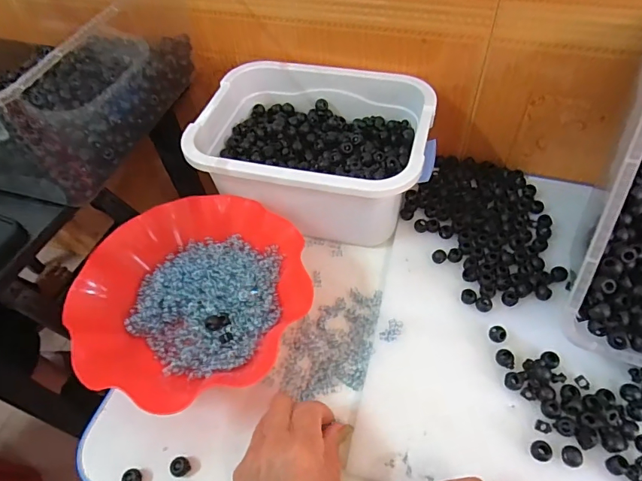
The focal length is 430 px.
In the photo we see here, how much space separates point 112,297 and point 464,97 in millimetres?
456

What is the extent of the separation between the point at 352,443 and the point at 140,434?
0.192 m

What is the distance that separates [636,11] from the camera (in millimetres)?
382

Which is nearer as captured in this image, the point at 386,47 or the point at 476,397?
the point at 476,397

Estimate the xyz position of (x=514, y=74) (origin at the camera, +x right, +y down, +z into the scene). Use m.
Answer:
(0.211, -0.181, 0.472)

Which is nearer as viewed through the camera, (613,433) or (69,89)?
(613,433)

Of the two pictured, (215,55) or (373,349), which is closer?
(373,349)

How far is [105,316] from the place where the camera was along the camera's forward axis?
1.433 feet

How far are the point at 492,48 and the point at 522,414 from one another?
1.193ft

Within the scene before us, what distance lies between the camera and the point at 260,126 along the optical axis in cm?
54.0

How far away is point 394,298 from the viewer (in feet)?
1.482

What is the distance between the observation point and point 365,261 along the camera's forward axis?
1.636ft

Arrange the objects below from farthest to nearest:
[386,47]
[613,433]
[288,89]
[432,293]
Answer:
1. [288,89]
2. [386,47]
3. [432,293]
4. [613,433]

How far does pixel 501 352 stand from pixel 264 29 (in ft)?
1.500

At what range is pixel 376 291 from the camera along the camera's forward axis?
46.3cm

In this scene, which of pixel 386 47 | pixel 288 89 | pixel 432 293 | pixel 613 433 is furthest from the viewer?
pixel 288 89

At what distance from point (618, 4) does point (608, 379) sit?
339 mm

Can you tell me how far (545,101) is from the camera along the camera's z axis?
1.585 ft

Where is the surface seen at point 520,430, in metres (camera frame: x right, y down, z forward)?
(0.169, 0.161, 0.368)

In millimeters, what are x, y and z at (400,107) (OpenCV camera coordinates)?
(96, -161, 523)

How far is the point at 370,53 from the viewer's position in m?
0.510

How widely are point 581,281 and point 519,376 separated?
10.8 cm

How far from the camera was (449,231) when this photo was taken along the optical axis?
491 mm
